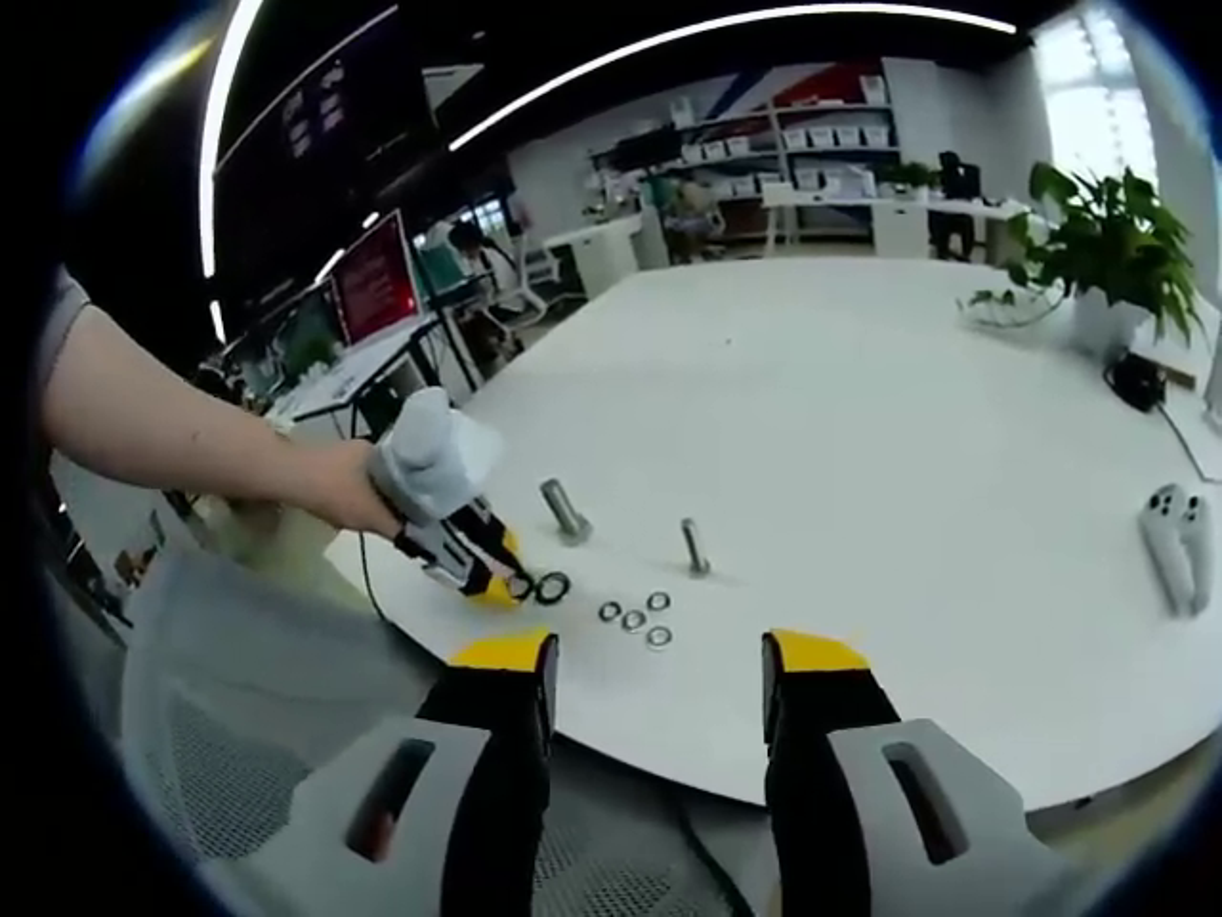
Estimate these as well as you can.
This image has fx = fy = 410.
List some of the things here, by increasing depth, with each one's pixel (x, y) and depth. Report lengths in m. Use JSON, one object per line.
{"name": "metal bolt", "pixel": [699, 566], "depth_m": 0.311}
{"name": "metal bolt", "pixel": [575, 530], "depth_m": 0.373}
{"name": "white office desk", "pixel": [715, 457], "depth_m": 0.423}
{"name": "red computer monitor", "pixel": [373, 281], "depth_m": 0.678}
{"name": "white storage bin", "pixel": [821, 136], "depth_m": 3.550}

